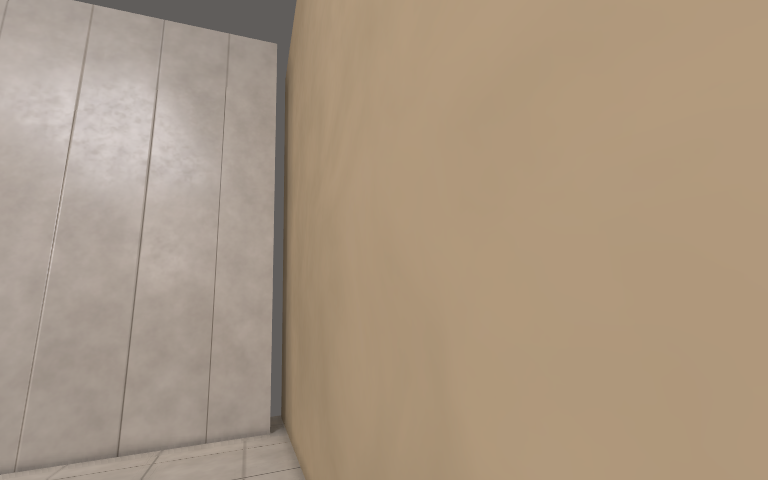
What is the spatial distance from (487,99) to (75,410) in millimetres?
1792

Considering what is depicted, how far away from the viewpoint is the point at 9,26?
1566 mm

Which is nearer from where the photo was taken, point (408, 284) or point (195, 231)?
point (408, 284)

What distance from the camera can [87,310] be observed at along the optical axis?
142.1 centimetres

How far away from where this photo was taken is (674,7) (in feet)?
0.510

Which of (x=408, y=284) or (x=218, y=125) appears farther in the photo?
(x=218, y=125)

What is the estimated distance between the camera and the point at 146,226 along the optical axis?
5.131 feet

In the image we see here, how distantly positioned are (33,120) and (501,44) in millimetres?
2042

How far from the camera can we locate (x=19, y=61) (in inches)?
60.92

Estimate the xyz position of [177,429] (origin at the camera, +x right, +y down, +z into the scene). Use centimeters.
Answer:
(-82.8, 76.0, 142.9)

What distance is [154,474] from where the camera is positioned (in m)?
1.152

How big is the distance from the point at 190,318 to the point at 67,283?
47.2 centimetres

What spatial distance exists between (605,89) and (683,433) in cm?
16.3

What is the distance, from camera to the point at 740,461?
0.130 metres

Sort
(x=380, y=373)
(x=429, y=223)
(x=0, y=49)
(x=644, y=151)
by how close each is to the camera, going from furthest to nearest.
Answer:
(x=0, y=49), (x=380, y=373), (x=429, y=223), (x=644, y=151)

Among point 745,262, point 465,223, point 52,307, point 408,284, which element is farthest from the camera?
point 52,307

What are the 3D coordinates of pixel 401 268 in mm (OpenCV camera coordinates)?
(21, 34, 428)

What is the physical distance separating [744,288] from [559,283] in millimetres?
84

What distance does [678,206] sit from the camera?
151 mm

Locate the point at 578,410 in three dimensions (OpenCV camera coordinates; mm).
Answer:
(106, 93, 194)

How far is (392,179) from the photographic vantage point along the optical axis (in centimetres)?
46.5

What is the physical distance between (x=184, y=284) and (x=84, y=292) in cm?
35.4

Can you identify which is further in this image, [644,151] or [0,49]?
[0,49]
